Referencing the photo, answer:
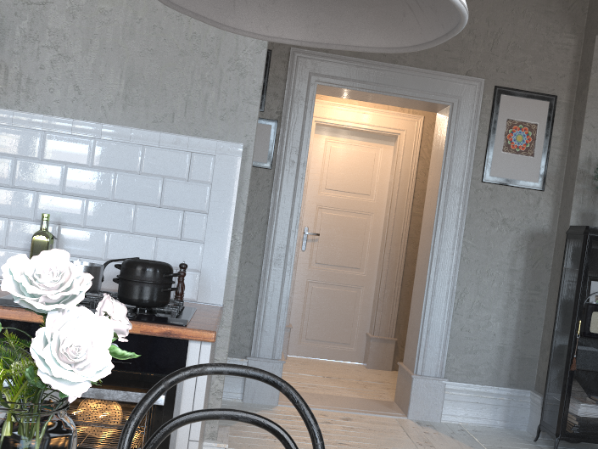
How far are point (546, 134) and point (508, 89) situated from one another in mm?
417

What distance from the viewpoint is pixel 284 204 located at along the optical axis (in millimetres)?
5087

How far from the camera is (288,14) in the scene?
103cm

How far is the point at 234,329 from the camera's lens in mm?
5084

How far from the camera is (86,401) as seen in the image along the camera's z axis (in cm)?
233

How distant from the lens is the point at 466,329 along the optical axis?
519cm

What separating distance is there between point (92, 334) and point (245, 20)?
1.50 feet

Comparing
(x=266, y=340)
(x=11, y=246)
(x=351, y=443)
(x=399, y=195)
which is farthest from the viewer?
(x=399, y=195)

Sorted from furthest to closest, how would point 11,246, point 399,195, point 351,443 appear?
point 399,195 → point 351,443 → point 11,246

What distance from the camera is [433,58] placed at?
517 centimetres

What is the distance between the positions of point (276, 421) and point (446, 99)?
8.01 feet

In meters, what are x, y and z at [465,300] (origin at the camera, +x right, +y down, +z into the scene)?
(1.16, 0.53, 5.19)

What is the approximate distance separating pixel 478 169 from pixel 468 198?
0.70 ft

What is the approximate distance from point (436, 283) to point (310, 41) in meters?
4.28

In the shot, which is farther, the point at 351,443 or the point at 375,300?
the point at 375,300

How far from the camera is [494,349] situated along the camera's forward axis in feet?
17.1

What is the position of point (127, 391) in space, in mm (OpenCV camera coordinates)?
(-522, 511, 2307)

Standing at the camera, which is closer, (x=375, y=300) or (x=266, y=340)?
(x=266, y=340)

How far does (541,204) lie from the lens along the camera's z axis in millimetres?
5229

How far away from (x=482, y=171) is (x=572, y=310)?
1153 millimetres

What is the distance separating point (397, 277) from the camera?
698 cm

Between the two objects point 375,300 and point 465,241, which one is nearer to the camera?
point 465,241

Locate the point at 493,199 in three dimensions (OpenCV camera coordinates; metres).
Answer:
(1.36, -0.18, 5.21)
